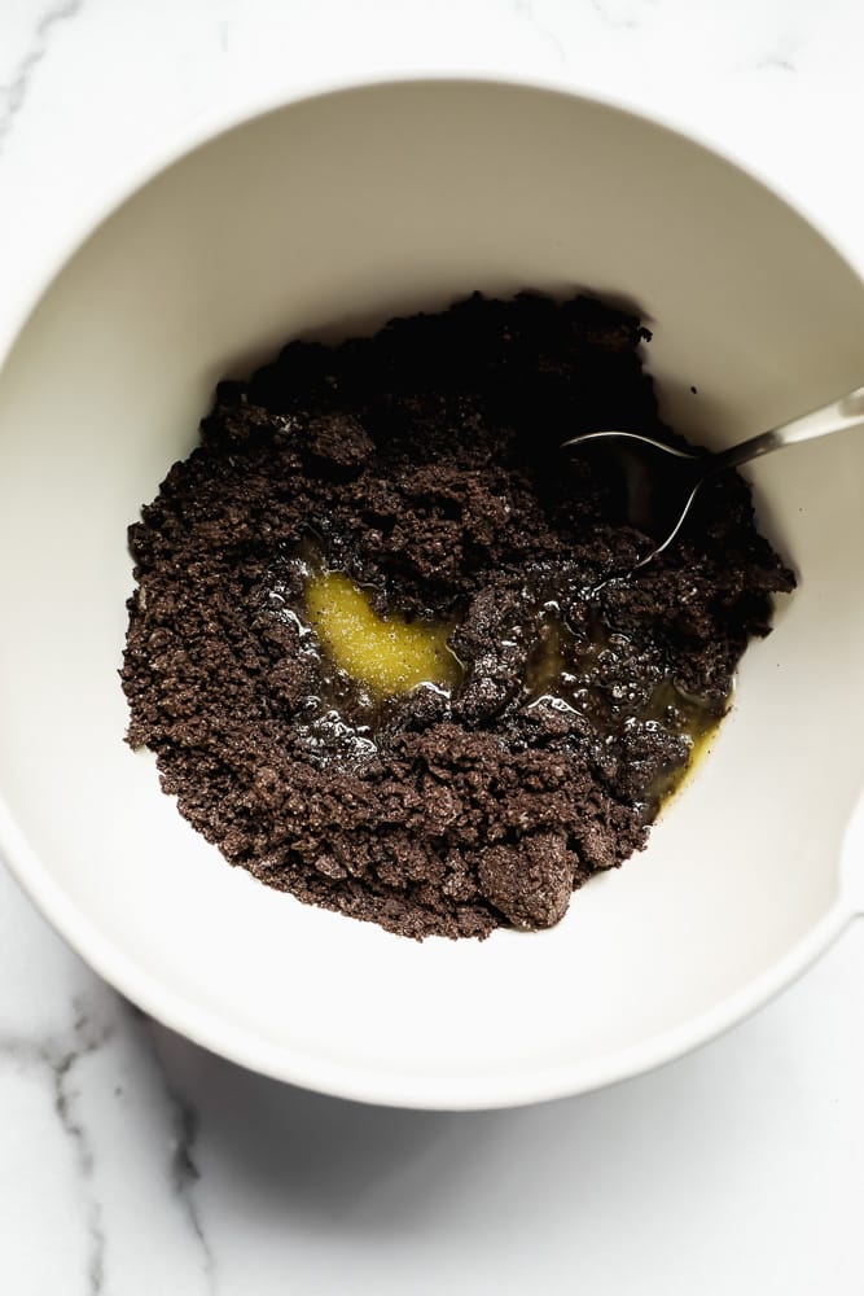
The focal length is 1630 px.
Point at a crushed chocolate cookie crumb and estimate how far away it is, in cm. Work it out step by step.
Location: (433, 559)
Edge pixels: (267, 880), (630, 320)
Size in the image = √((630 - 267)² + (880 - 320)²) = 667 px
Physical size ≈ 16.0 cm
Distance = focal length × physical size / size in the image = 1630 × 16.0 / 667 = 39.1 cm
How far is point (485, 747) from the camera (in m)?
0.383
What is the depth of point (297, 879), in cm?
37.5
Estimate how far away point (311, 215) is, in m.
0.367
